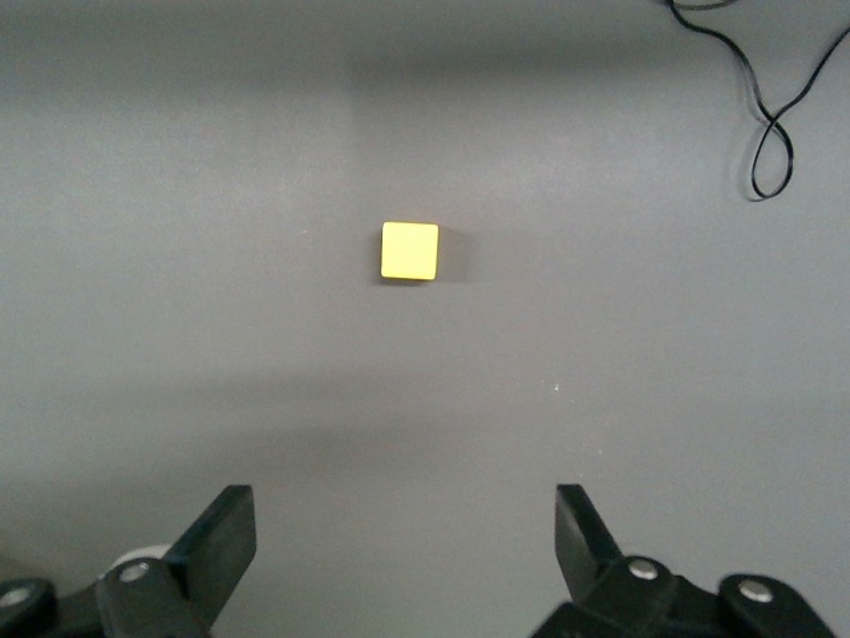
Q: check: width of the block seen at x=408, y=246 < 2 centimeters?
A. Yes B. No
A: B.
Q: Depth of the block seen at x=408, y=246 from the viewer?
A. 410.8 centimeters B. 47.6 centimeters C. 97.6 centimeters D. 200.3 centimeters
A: B.
